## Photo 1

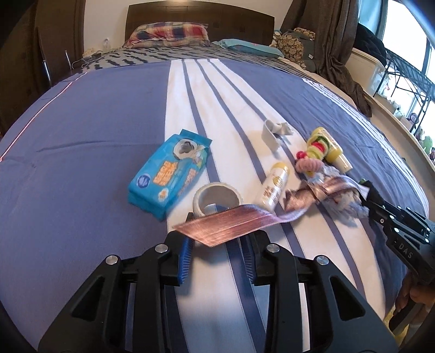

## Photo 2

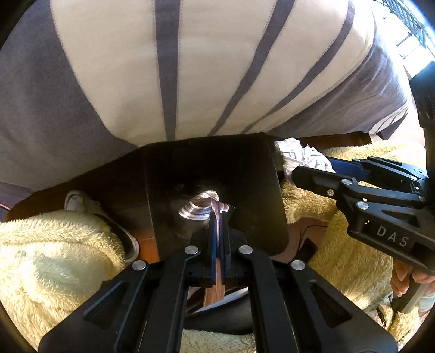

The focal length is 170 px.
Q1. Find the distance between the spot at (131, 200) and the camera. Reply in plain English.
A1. Approximately 373 millimeters.

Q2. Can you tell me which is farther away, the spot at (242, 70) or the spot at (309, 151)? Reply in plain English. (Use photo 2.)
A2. The spot at (309, 151) is the more distant one.

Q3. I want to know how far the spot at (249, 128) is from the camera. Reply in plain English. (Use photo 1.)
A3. Looks like 229 millimeters.

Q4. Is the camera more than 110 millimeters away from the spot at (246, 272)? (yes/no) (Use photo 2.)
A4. No.

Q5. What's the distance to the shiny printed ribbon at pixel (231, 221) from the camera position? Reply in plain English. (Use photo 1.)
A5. It's 96 millimeters away.

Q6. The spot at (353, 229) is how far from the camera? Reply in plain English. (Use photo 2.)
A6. Looks like 64 millimeters.

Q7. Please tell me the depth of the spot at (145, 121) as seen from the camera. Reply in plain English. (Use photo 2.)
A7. It's roughly 113 millimeters from the lens.

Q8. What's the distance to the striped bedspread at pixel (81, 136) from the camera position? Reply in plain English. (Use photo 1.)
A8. Its depth is about 177 millimeters.

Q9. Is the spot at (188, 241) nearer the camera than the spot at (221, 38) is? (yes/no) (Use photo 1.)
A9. Yes.

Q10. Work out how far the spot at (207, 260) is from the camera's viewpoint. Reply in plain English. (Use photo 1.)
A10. 108 millimeters.

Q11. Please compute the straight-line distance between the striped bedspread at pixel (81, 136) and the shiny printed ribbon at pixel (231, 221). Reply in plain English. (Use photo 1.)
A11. Roughly 235 millimeters in a straight line.

